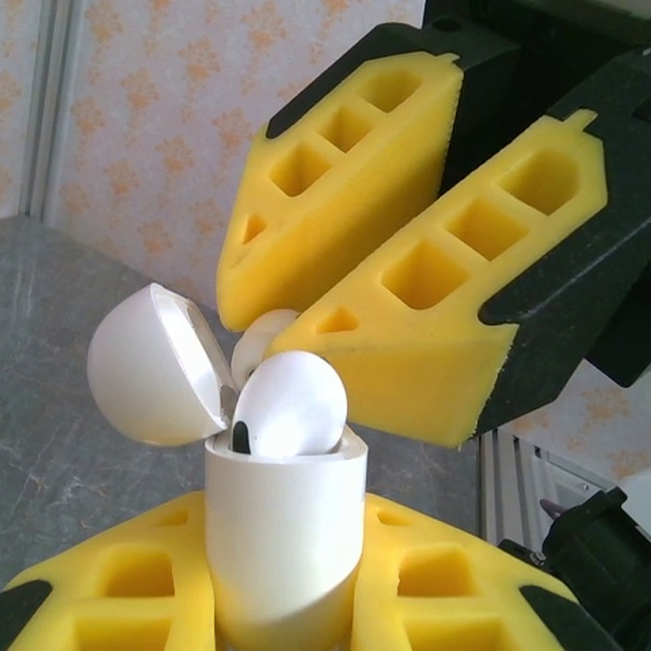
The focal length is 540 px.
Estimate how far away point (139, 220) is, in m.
0.777
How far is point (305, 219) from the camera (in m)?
0.097
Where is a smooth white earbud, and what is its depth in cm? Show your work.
Pixel: (292, 406)
Endpoints: (236, 404), (346, 404)
Size in the image = 346 − 236 = 110 px
Real size ≈ 1.5 cm
Depth = focal length × real size ÷ size in the image = 540 × 1.5 ÷ 110 = 7.4 cm
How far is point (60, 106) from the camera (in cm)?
73.7
